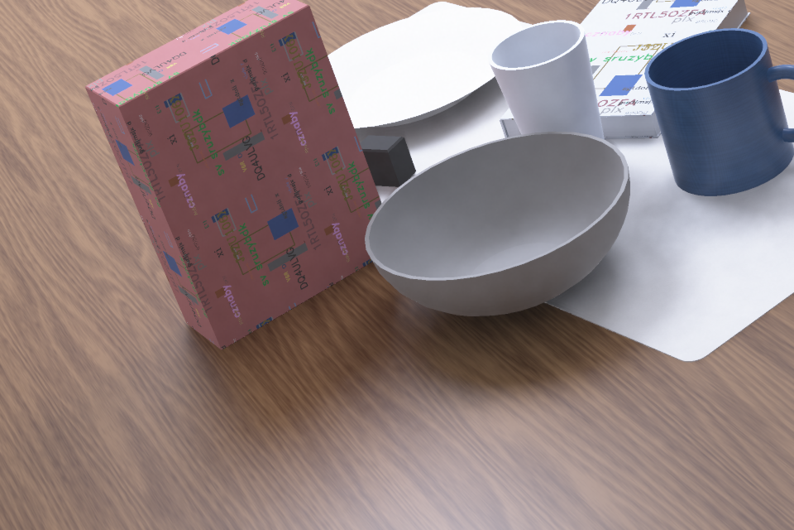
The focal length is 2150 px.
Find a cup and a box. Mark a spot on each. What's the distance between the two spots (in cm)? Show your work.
Cup: at (547, 79), depth ≈ 154.3 cm
Box: at (241, 166), depth ≈ 152.2 cm
Difference in the image plane ≈ 22.7 cm
Depth difference = 154.3 − 152.2 = 2.1 cm
Total distance = √(difference in the image plane² + depth difference²) = √(22.7² + 2.1²) = 22.8 cm
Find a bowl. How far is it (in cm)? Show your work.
Position in the image: (502, 223)
Opposite edges: (376, 267), (630, 186)
Size in pixels = √((630 − 376)² + (267 − 186)²) = 267 px
Actual size ≈ 17.9 cm
Depth = focal length × actual size / size in pixels = 2150 × 17.9 / 267 = 144.1 cm
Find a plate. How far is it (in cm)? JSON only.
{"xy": [418, 65], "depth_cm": 186.6}
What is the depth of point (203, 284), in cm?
153.4
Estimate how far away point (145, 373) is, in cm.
156.4
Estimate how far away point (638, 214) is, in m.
1.536
